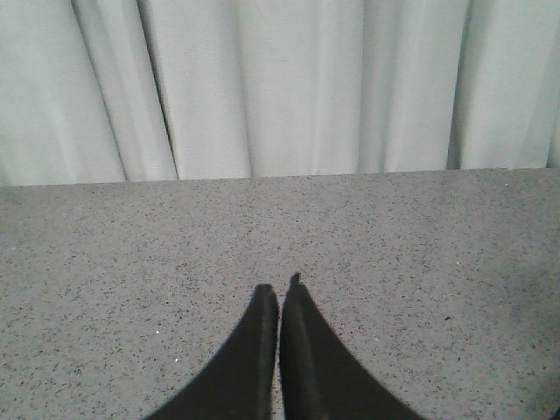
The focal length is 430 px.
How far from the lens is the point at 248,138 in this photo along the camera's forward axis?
0.61m

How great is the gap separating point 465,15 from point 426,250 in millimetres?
303

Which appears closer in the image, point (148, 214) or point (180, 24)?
point (180, 24)

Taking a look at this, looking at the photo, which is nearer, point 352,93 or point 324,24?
point 324,24

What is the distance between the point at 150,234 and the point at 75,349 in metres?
0.16

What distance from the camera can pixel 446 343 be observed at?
0.39m

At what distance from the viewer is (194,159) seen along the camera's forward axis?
594 millimetres

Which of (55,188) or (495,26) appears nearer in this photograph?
(495,26)

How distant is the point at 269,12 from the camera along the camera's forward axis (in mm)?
526

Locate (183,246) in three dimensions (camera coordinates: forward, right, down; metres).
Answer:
(0.497, -0.112, 0.062)

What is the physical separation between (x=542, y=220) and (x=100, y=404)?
52.0cm

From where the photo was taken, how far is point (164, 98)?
54.7 cm

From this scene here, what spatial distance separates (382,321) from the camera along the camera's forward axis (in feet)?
1.34

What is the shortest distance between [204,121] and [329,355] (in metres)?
0.51

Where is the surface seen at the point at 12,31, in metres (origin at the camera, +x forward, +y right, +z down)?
(0.514, -0.316, -0.191)

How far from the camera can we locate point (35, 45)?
0.52 m

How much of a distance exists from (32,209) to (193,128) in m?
0.23

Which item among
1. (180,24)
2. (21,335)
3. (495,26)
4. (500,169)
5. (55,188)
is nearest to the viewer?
(21,335)

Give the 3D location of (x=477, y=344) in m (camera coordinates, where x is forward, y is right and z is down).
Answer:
(0.388, 0.175, 0.135)

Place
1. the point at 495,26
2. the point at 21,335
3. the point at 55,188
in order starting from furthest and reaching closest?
the point at 55,188 → the point at 495,26 → the point at 21,335

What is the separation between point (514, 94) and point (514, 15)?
0.10m

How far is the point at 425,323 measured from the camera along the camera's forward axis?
0.41 m

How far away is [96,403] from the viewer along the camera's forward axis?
0.34m
